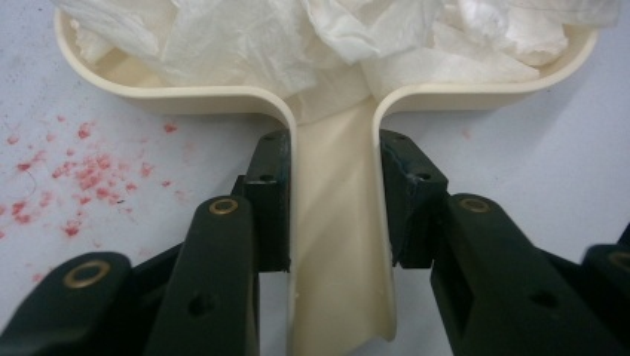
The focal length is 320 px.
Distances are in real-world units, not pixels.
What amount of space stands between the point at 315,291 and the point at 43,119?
0.396 ft

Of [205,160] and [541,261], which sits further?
[205,160]

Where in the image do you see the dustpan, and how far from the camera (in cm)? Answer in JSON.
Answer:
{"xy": [338, 245], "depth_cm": 9.8}

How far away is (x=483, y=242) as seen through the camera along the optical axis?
0.060m

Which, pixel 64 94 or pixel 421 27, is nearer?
pixel 421 27

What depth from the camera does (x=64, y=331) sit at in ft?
0.142

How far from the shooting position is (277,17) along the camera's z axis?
8.5 cm

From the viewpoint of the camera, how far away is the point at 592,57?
0.127m

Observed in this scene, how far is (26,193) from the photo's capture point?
0.117m

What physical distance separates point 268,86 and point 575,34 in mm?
92

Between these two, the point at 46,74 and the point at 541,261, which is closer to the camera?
the point at 541,261

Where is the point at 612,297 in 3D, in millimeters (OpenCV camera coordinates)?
(52, 21, 56)

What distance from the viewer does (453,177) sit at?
0.393 ft

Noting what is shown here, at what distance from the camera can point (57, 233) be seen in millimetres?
115

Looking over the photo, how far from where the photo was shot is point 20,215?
0.116 m

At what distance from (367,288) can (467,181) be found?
0.194 ft

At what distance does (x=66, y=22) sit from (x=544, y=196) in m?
0.169

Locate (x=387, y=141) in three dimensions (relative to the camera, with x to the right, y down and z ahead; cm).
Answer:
(2.0, -1.0, 9.2)
